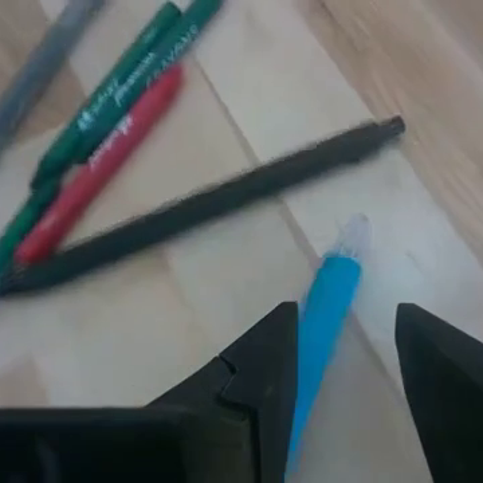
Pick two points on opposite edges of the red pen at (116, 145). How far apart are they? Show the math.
Real size ≈ 8.9 cm
Edge pixels: (22, 264), (181, 66)
Apparent size = √((181 - 22)² + (264 - 66)²) = 254 px
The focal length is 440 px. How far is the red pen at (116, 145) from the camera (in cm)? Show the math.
Distance from the camera = focal length × real size / apparent size = 440 × 8.9 / 254 = 15.4 cm
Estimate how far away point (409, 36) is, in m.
0.17
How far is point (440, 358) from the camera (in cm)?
7.8
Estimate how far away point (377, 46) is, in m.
0.16
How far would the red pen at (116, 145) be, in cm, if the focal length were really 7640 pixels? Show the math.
Distance from the camera = focal length × real size / apparent size = 7640 × 8.9 / 254 = 267.7 cm
